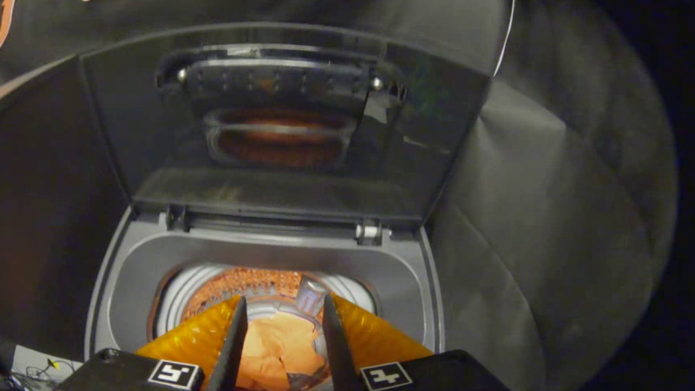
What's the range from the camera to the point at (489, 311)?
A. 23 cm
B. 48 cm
B
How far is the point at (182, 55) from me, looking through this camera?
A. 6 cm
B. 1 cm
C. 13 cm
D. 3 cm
C
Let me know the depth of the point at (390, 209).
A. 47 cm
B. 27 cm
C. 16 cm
B
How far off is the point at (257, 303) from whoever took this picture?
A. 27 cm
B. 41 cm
A
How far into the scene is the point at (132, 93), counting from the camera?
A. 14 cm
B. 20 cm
A
